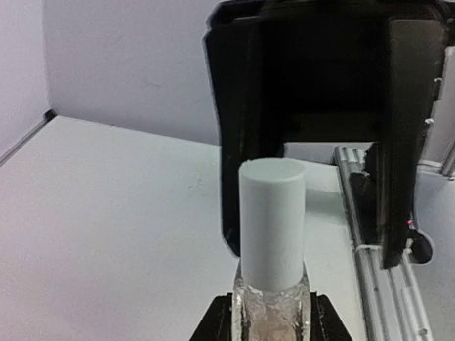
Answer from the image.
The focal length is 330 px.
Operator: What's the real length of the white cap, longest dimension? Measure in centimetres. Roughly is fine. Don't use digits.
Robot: three centimetres
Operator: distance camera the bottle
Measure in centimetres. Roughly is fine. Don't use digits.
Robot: seven centimetres
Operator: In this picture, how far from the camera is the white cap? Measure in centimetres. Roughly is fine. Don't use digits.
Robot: seven centimetres
